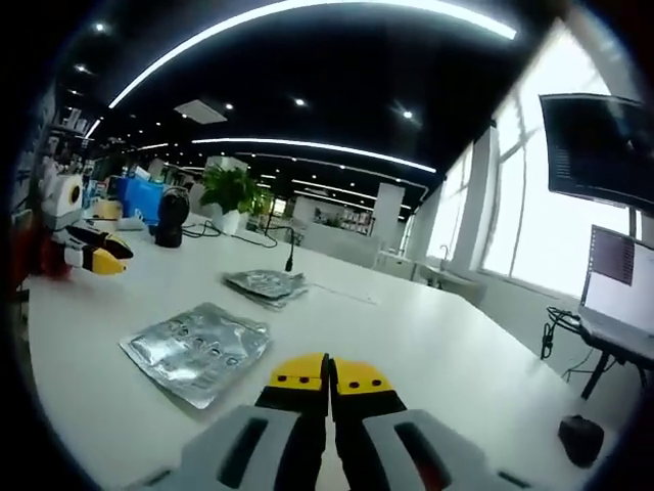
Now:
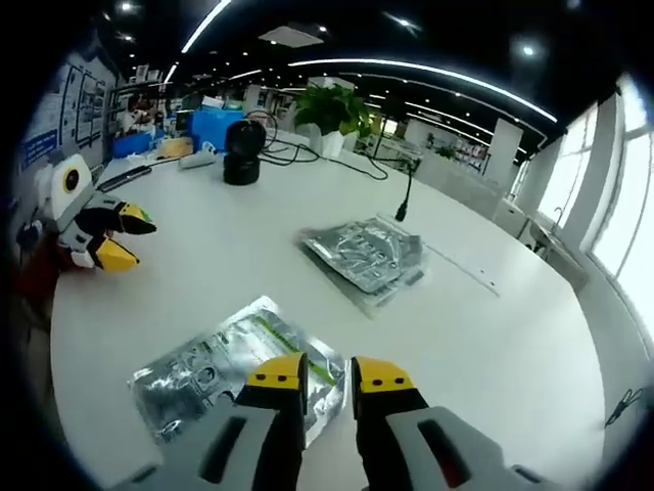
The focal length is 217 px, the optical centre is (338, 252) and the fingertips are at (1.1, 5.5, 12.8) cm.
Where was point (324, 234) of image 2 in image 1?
[238, 275]
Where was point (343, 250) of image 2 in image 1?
[253, 281]
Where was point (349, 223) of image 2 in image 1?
[254, 270]
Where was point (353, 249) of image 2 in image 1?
[258, 281]
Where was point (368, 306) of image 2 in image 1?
[272, 305]
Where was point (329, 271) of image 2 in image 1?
[245, 292]
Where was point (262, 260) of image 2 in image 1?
[200, 288]
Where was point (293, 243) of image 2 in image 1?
[218, 282]
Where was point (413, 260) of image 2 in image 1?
[299, 285]
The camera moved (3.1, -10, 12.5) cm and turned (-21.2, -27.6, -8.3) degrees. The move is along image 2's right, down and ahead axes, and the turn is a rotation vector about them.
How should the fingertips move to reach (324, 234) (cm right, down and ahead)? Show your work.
In image 1: (238, 275)
Lens distortion: small
Without the rotation = (238, 275) rotated by (21.2, 27.6, 8.3) degrees = (352, 187)
Disparity in y = 187 − 234 = -47 px
Pixels from centre = 187 − 252 = -65 px
Depth = (focal length × move down − pixels from centre × move ahead) ÷ disparity = (217 × (-10) − (-65) × 12.5) ÷ (-47) = (-2170 − (-812.5)) ÷ (-47) = -1357.5 ÷ (-47) = 28.9 cm
Right of the camera = (x − centre x) × depth ÷ focal length = (324 − 338) × 28.9 ÷ 217 = -1.9 cm
Down from the camera = (y − centre y) × depth ÷ focal length = (234 − 252) × 28.9 ÷ 217 = -2.4 cm
Offset = (right, down, depth) − fingertips = (-1.9, -2.4, 28.9) − (1.1, 5.5, 12.8) = (-3.0, -7.9, 16.1) cm
Between the fingers? no
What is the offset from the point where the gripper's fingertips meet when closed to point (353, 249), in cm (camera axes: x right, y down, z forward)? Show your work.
In image 1: (258, 281)
Lens distortion: small
Without the rotation = (258, 281) rotated by (21.2, 27.6, 8.3) degrees = (369, 195)
Disparity in y = 195 − 249 = -54 px
Pixels from centre = 195 − 252 = -57 px
Depth = (focal length × move down − pixels from centre × move ahead) ÷ disparity = (217 × (-10) − (-57) × 12.5) ÷ (-54) = (-2170 − (-712.5)) ÷ (-54) = -1457.5 ÷ (-54) = 27.0 cm
Right of the camera = (x − centre x) × depth ÷ focal length = (353 − 338) × 27.0 ÷ 217 = 1.9 cm
Down from the camera = (y − centre y) × depth ÷ focal length = (249 − 252) × 27.0 ÷ 217 = -0.4 cm
Offset = (right, down, depth) − fingertips = (1.9, -0.4, 27.0) − (1.1, 5.5, 12.8) = (0.8, -5.9, 14.2) cm
Between the fingers? no
